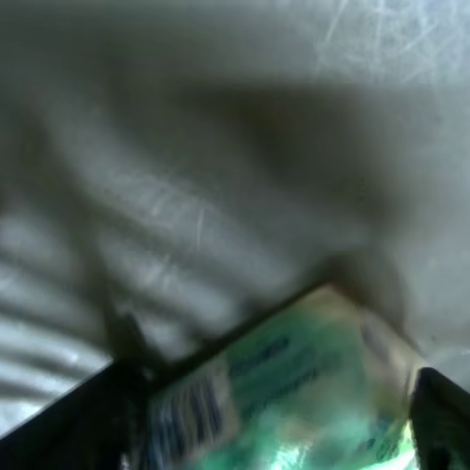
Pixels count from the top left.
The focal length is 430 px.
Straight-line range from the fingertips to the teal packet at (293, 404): 24 mm.
